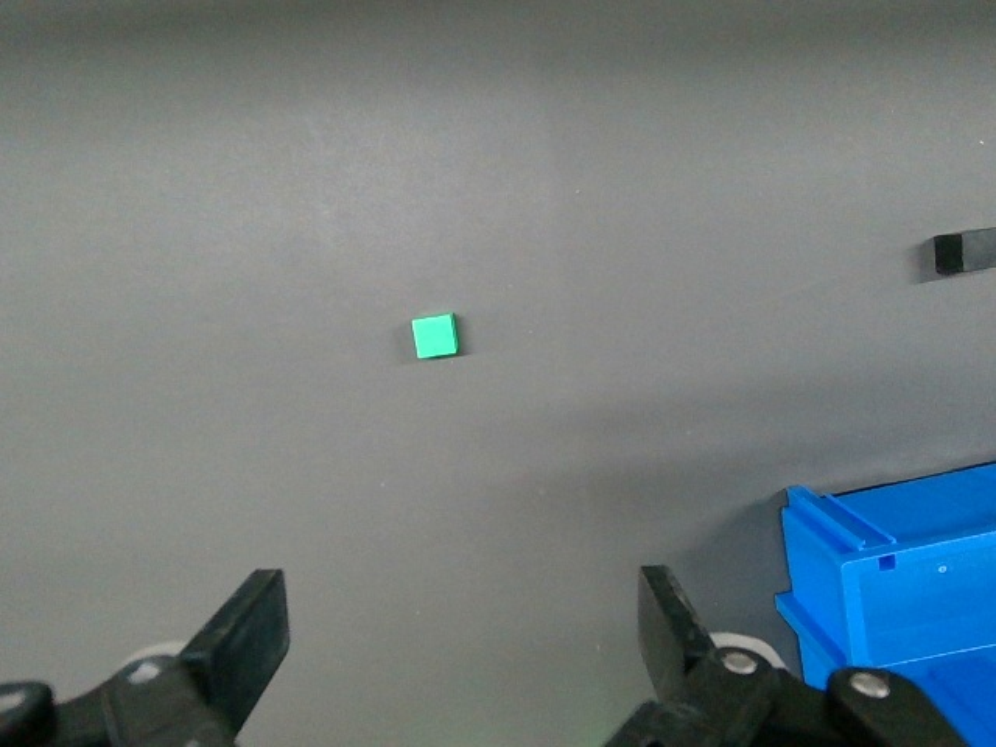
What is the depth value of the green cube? 54.3 cm
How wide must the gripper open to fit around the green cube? 3.9 cm
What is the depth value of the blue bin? 46.4 cm
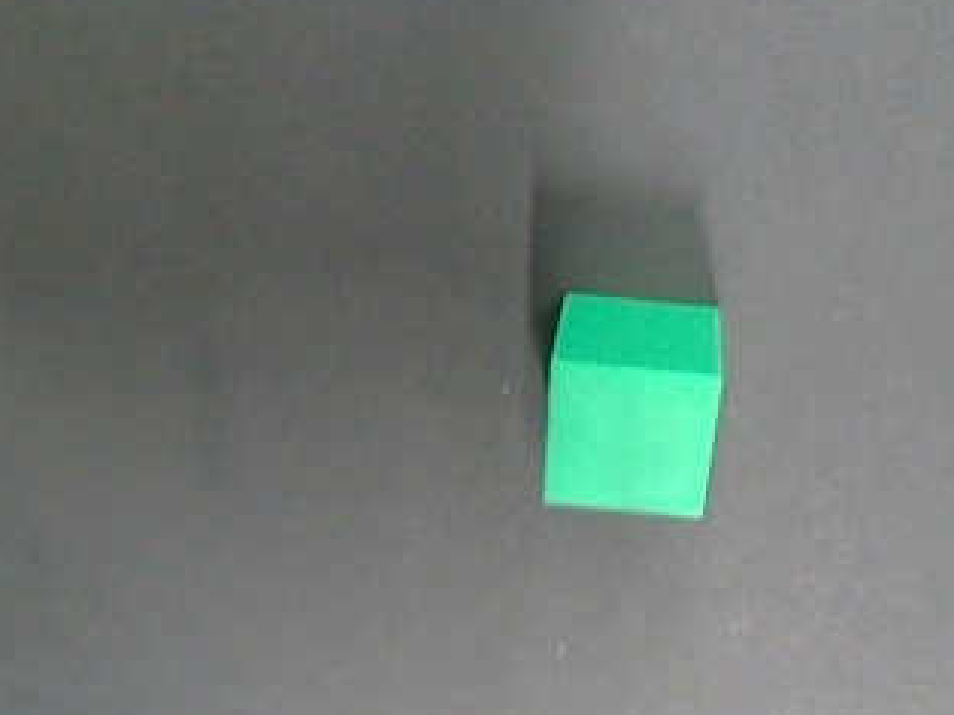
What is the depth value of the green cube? 24.0 cm
